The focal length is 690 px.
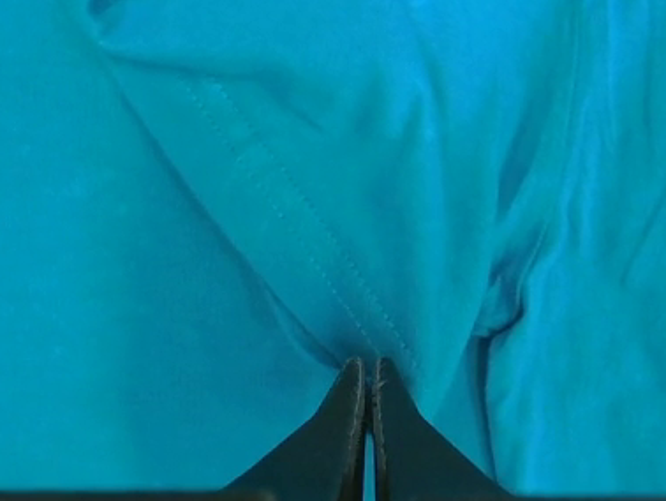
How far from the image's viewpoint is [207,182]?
17.7 centimetres

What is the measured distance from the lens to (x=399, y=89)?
0.168 m

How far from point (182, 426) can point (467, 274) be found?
0.084 m

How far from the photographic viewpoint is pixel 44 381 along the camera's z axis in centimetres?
18.2

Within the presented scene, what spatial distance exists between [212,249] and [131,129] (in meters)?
0.037

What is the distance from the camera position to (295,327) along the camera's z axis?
17.9 centimetres

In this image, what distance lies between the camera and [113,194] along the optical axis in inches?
7.17

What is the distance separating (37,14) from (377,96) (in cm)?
8.9

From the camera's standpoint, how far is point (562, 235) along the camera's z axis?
175mm

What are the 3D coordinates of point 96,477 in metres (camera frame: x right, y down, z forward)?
(-0.062, 0.060, 0.182)

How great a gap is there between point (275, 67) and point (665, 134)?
0.099 meters

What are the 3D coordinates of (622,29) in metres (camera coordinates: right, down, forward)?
(0.074, -0.056, 0.175)

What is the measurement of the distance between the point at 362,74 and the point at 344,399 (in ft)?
0.280

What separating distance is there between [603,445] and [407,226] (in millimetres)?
79

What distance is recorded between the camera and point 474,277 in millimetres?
166

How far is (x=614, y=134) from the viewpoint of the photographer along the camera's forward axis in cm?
17.5

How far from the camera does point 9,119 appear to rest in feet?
0.598

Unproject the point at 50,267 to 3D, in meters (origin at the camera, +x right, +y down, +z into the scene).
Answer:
(-0.073, 0.005, 0.182)
